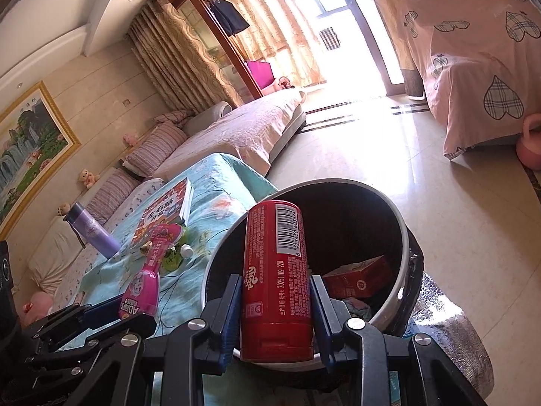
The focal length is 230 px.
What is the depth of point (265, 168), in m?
1.409
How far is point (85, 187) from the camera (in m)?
1.869
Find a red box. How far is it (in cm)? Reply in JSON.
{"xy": [358, 277], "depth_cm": 22.7}
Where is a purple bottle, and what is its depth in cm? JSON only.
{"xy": [93, 232], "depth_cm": 49.6}
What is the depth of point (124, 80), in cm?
207.5
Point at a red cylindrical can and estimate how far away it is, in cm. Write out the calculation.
Position in the image: (276, 283)
Endpoints: (243, 281), (308, 281)
Apparent size = 308 - 243 = 65 px
Actual size ≈ 3.2 cm
Distance from the camera = focal length * actual size / apparent size = 230 * 3.2 / 65 = 11.3 cm
